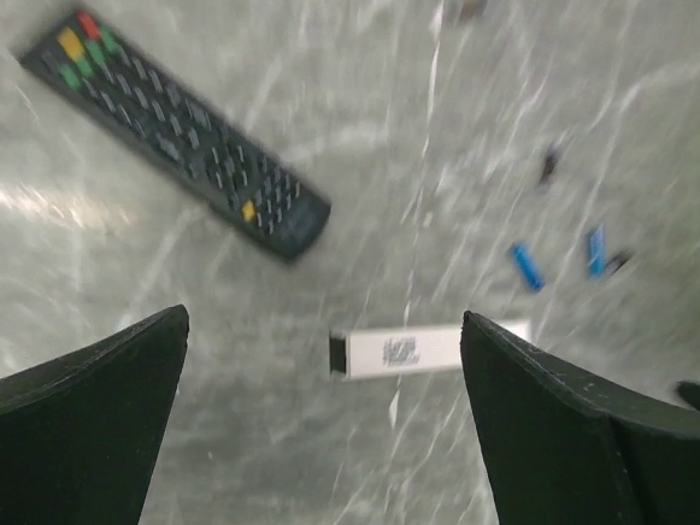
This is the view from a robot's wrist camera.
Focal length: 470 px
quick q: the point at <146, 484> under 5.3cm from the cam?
No.
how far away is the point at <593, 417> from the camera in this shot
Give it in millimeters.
Approx. 72mm.
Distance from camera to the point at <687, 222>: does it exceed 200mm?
Yes.
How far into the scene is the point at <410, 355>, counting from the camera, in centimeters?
Approx. 31.3cm.
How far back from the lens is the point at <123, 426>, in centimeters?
Approx. 10.5cm.
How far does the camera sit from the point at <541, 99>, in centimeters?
Approx. 41.7cm.
